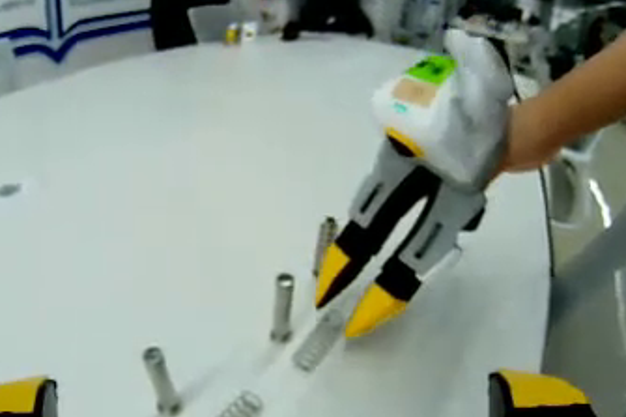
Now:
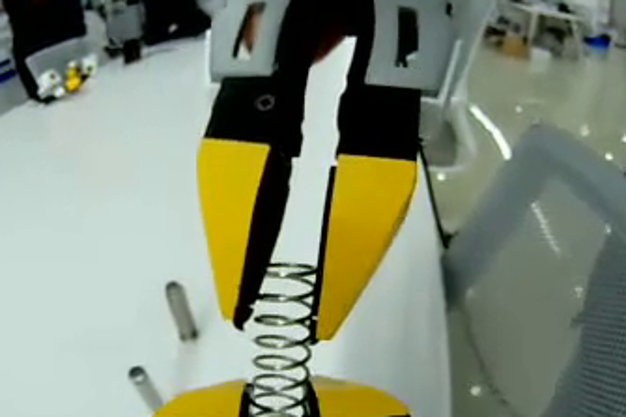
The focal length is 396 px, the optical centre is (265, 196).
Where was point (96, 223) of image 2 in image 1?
[245, 162]
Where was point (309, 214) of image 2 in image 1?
hidden
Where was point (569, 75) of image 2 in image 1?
out of view
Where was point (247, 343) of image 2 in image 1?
hidden
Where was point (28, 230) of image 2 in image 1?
[176, 151]
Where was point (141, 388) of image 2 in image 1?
[282, 295]
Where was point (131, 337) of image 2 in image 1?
[265, 262]
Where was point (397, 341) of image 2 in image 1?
[501, 334]
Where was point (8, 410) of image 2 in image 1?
[119, 292]
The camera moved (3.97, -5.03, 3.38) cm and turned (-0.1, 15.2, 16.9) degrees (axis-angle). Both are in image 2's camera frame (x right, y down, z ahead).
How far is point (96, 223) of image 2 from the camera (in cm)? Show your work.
In image 1: (245, 162)
Lens distortion: too large to triangulate
Depth: about 47.0 cm
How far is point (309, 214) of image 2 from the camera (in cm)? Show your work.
In image 1: hidden, so can't triangulate
Depth: about 44.6 cm
